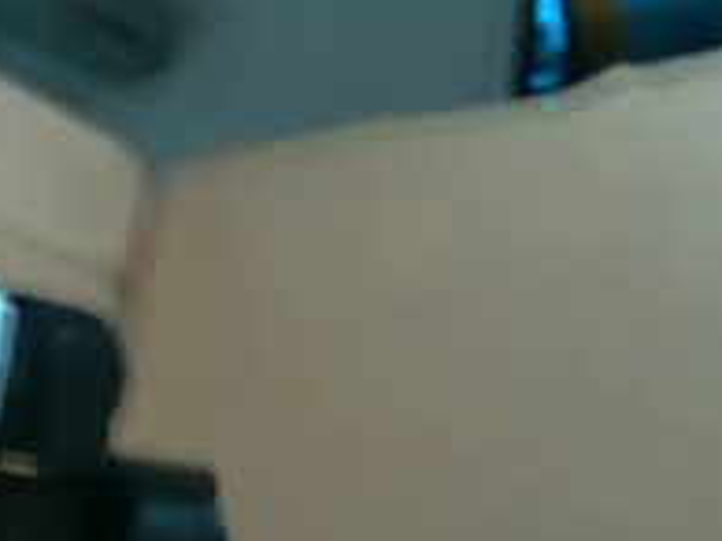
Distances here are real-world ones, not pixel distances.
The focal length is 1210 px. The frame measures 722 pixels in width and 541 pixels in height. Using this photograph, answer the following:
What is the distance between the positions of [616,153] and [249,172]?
382mm

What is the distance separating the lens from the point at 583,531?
0.788m

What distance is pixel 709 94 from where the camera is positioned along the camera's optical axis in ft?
2.761

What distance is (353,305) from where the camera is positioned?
990 millimetres

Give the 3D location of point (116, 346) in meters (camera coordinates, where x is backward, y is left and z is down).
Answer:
(-0.508, 0.104, 0.033)

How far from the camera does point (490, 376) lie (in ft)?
2.888

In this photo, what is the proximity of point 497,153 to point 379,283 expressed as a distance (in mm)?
140

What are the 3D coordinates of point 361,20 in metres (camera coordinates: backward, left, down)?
(-2.419, 0.002, -0.490)

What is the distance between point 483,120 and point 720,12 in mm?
1107

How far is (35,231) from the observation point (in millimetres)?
1079

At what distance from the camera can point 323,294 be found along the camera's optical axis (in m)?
1.015

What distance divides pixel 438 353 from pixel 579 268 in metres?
0.129

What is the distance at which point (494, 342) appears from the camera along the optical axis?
0.888m

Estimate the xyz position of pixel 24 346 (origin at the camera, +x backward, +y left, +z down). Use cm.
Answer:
(-47.2, 13.4, 3.0)

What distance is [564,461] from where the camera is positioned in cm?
81.6

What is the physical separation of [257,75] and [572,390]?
6.072 ft

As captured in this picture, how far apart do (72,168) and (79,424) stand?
667 mm

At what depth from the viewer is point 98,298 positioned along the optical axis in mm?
1116
